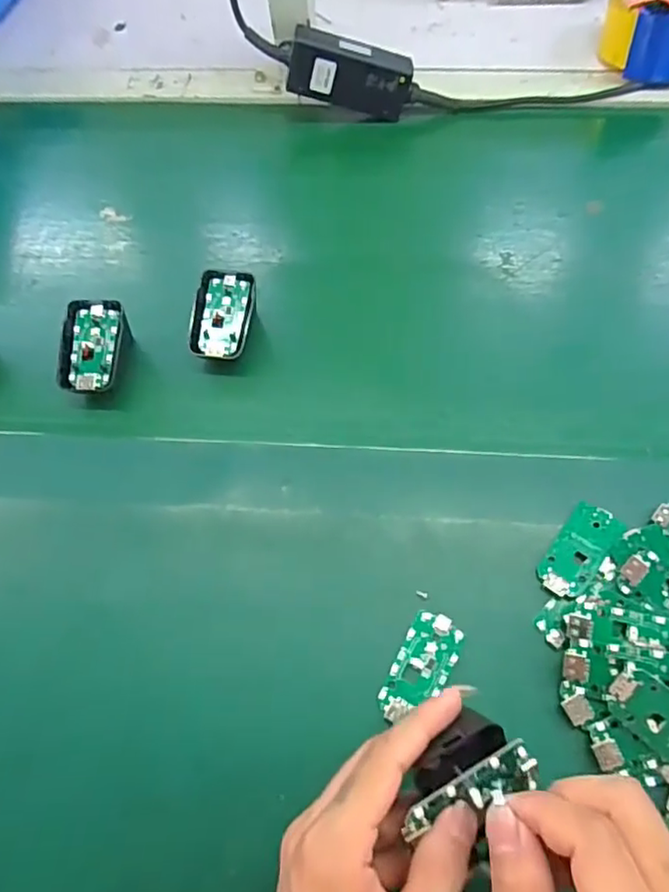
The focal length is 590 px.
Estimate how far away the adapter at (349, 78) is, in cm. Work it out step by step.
Endpoints: (288, 59), (410, 97)
Real size ≈ 12.1 cm
Apparent size = √((410 − 288)² + (97 − 59)²) = 128 px
Distance = focal length × real size / apparent size = 590 × 12.1 / 128 = 55.8 cm
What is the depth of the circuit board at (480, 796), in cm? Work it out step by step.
Endpoints: (401, 831), (536, 759)
Real size ≈ 6.5 cm
Apparent size = √((536 − 401)² + (831 − 759)²) = 153 px
Distance = focal length × real size / apparent size = 590 × 6.5 / 153 = 25.1 cm
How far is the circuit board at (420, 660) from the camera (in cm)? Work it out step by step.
Endpoints: (443, 614), (391, 723)
Real size ≈ 6.9 cm
Apparent size = √((443 − 391)² + (723 − 614)²) = 121 px
Distance = focal length × real size / apparent size = 590 × 6.9 / 121 = 33.6 cm
